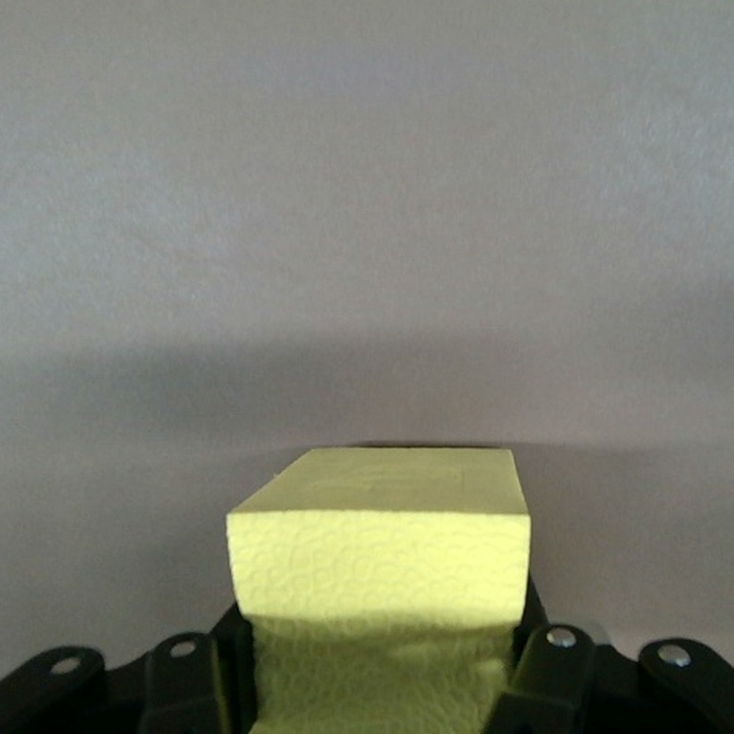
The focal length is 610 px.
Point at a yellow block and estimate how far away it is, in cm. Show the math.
Location: (381, 560)
Opposite edges: (236, 590), (524, 590)
Span in pixels = 524 - 236 = 288 px
Real span ≈ 5.7 cm
Distance from the camera = focal length · real span / span in pixels = 610 · 5.7 / 288 = 12.1 cm
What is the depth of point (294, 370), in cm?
19.3
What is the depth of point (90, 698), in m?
0.103
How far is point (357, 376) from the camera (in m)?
0.191
